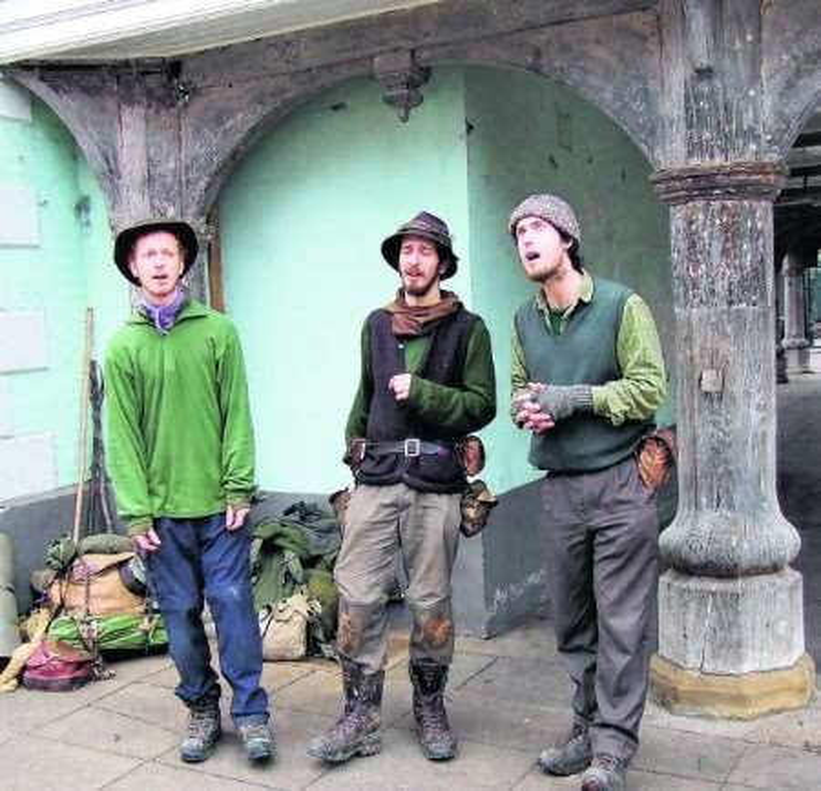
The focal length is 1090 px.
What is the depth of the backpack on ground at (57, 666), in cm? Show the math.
Opposite edges: (21, 672), (94, 672)
True span ≈ 32.0 cm
Span in pixels = 94 - 21 = 73 px
Distance from the camera = focal length * true span / span in pixels = 1090 * 32.0 / 73 = 477.8 cm
